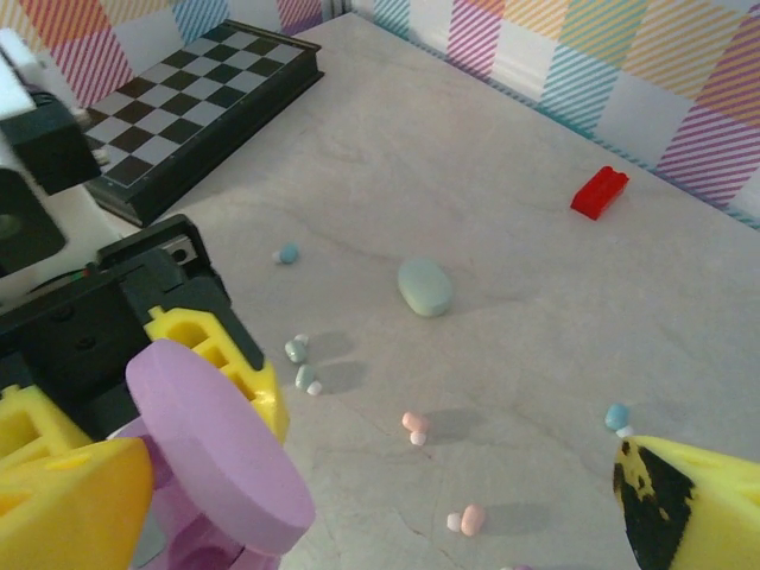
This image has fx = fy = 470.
what's the side-to-side gap from the fingers to the closed mint case near (424, 286)
In m, please.
Answer:
0.043 m right or so.
how far in front of the tool tip is the closed mint case near (424, 286), along the approach
In m, please.
Answer:
0.315 m forward.
